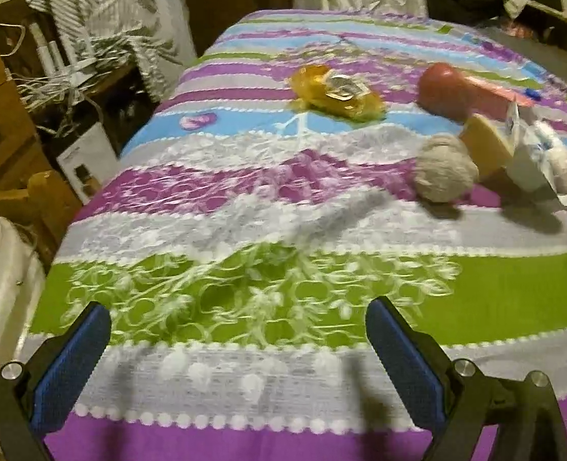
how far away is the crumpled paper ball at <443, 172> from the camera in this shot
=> Its depth is about 0.195 m.
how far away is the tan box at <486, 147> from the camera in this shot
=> Its depth is about 0.212 m.
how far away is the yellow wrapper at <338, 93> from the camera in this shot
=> Its depth is about 0.307 m.
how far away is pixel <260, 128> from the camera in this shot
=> Its depth is about 0.304 m.
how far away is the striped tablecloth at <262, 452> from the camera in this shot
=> Its depth is about 0.108 m.
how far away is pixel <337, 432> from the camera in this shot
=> Its depth is about 0.113 m.
